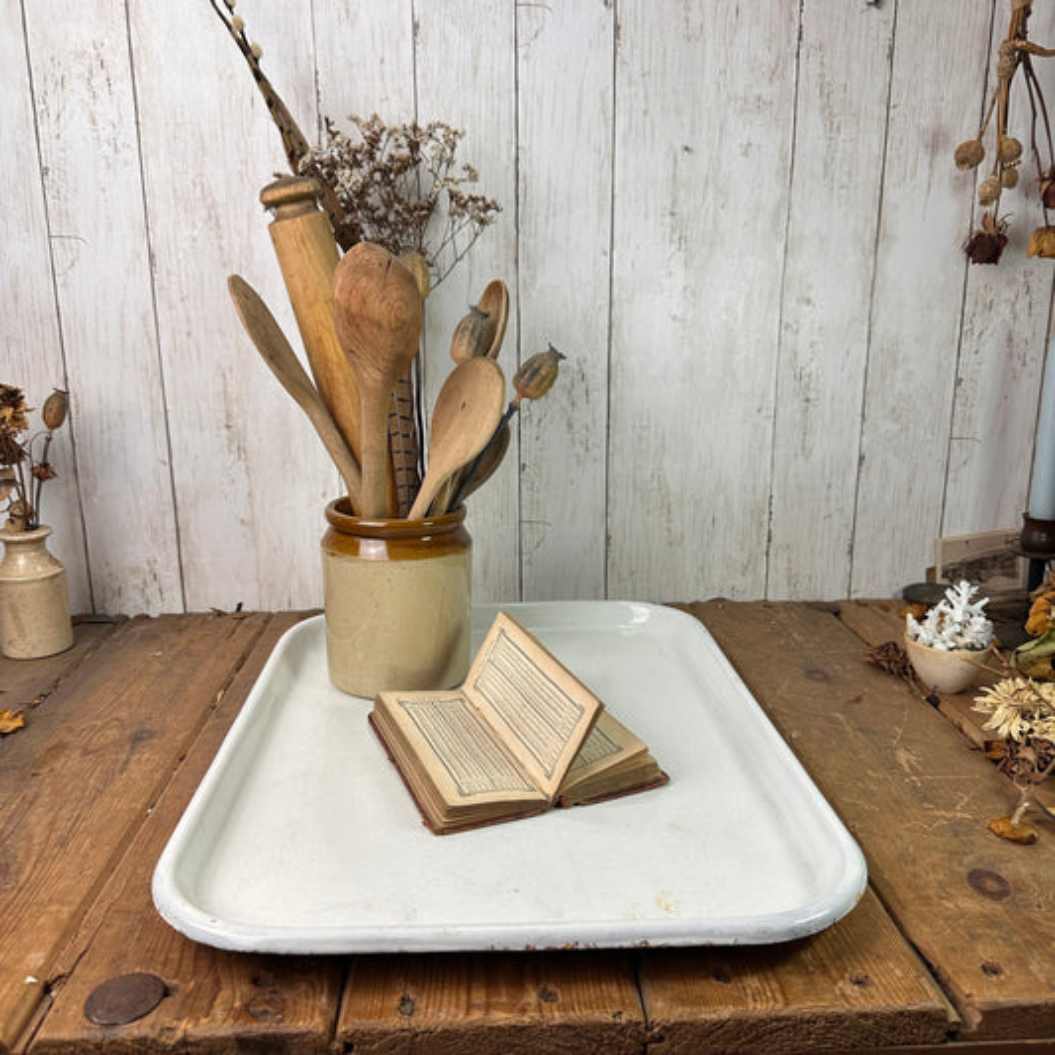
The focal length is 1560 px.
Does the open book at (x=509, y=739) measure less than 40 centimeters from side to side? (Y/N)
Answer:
Y
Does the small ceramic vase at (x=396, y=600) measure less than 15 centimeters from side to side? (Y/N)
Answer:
Y
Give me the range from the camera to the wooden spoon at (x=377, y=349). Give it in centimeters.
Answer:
102.4
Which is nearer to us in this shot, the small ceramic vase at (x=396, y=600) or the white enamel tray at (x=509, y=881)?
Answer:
white enamel tray
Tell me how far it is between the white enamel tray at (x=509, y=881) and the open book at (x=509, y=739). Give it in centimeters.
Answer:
13.7
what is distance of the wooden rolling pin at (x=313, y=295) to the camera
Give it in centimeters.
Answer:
110.6
